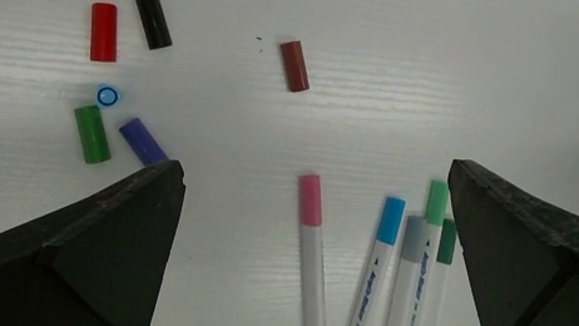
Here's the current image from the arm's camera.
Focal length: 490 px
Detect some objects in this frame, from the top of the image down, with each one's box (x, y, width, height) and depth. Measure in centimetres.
- red marker cap: [90, 3, 28, 60], 25.3 cm
- red marker cap: [281, 41, 29, 51], 29.4 cm
- blue marker cap: [96, 84, 26, 24], 25.8 cm
- green marker: [74, 105, 38, 59], 25.2 cm
- blue marker cap: [119, 118, 50, 49], 26.4 cm
- red marker cap: [298, 174, 24, 53], 30.4 cm
- green marker cap: [425, 179, 24, 48], 34.0 cm
- blue marker cap: [376, 197, 30, 49], 32.8 cm
- green marker cap: [436, 218, 21, 48], 34.5 cm

